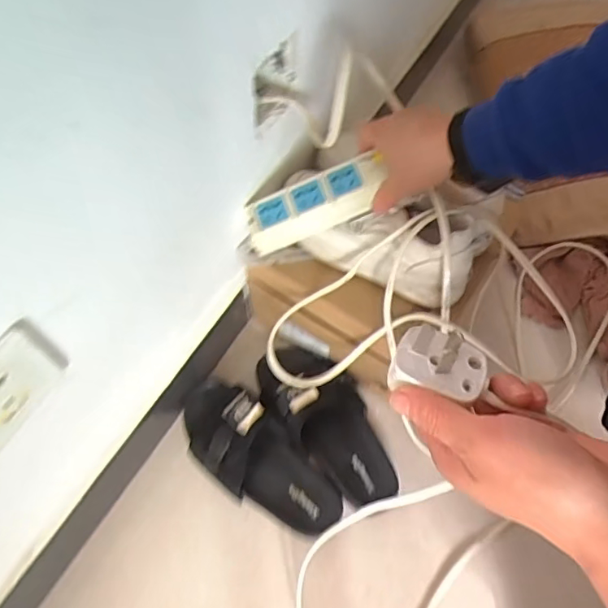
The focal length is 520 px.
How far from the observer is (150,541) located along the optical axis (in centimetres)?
63.8

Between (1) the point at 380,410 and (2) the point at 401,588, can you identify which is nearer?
(2) the point at 401,588

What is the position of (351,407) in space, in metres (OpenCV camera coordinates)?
(0.062, 0.136, 0.685)

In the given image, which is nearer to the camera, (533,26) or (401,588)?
(401,588)

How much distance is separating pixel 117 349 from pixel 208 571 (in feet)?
0.95

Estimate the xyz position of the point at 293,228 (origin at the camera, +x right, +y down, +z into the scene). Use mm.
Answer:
(-11, -84, 581)

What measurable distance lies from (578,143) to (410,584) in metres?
0.51

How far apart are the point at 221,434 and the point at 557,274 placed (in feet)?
1.82

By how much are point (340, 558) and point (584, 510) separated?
465 mm

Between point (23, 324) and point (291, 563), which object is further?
point (291, 563)

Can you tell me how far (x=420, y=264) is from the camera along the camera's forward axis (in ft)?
1.86

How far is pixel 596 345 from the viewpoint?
746 millimetres

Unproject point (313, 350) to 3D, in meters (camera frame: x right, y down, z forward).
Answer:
(0.013, 0.064, 0.712)

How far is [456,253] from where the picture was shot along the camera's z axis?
0.55m

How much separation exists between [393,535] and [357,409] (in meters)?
0.16

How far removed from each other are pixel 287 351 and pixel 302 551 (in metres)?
0.25

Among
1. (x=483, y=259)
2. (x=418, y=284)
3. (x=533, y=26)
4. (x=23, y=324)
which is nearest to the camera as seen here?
(x=23, y=324)

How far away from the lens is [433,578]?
0.61 metres

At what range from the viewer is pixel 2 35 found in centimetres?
48.1

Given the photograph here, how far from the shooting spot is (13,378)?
14.86 inches

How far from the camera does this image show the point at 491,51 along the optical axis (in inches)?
38.26

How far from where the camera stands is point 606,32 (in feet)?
1.19

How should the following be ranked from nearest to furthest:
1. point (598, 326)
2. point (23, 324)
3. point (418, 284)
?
point (23, 324)
point (418, 284)
point (598, 326)
